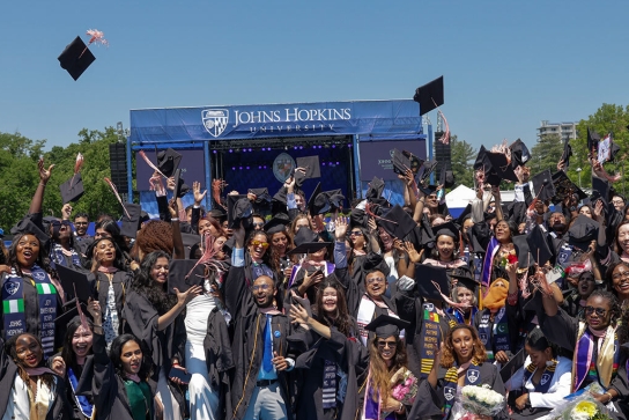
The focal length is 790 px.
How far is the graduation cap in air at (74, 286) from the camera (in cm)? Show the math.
Edges: (55, 264), (87, 302)
Physical size ≈ 37.5 cm
Apparent size = √((87 − 55)² + (302 − 264)²) = 50 px
Depth = focal length × physical size ÷ apparent size = 790 × 37.5 ÷ 50 = 592.5 cm
